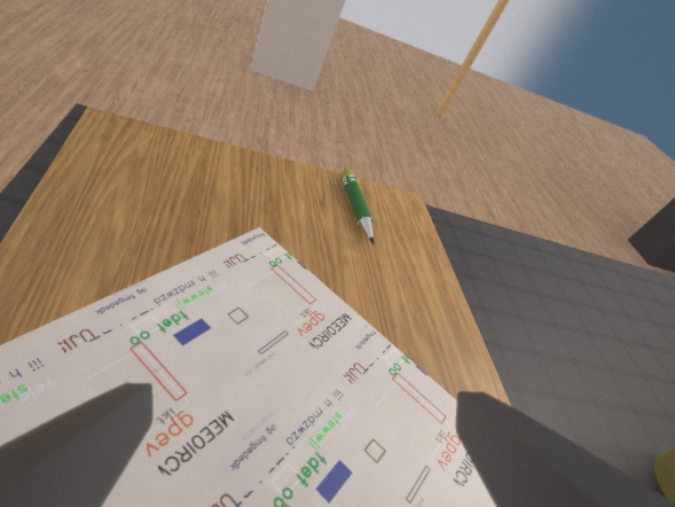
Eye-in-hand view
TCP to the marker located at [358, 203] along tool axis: 23.9 cm.
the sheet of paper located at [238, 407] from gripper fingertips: 9.6 cm.
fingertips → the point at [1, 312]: 16.5 cm.
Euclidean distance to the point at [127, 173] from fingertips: 24.1 cm.
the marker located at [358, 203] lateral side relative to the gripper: Right.
